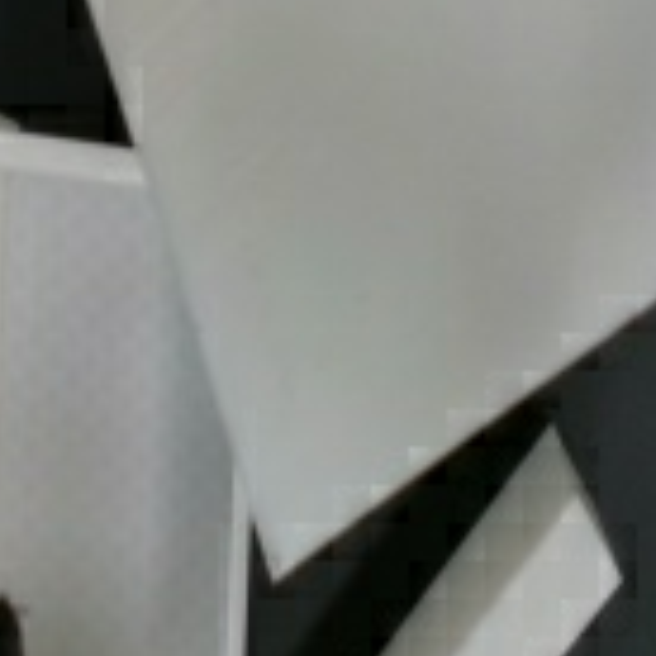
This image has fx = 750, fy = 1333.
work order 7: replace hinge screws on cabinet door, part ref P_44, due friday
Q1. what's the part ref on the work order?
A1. P_44

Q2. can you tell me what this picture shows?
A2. it's a blurry close-up of a big plain grey-white panel with a pointed corner, with other pale pieces and a dark background around it.

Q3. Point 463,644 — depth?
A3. 0.233 m

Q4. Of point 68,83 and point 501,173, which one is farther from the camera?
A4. point 68,83

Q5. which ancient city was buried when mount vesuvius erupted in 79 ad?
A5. pompeii was buried by the eruption, along with nearby towns like herculaneum.

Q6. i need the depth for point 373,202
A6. 0.113 m

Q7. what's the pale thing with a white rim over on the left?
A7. a flat light grey surface with a white border, maybe a tray or panel

